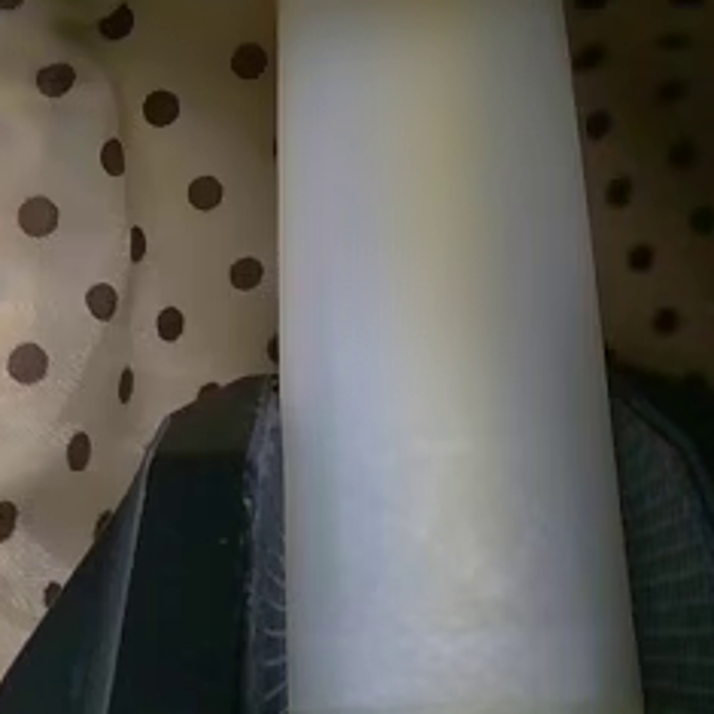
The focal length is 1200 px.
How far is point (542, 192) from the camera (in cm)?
8.9
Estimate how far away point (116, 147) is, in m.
0.112
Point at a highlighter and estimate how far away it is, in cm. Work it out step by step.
Location: (439, 411)
Edge pixels: (287, 468), (615, 463)
Apparent size = √((615 - 287)² + (468 - 463)²) = 328 px
Real size ≈ 2.3 cm
Distance = focal length × real size / apparent size = 1200 × 2.3 / 328 = 8.4 cm
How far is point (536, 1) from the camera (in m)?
0.094
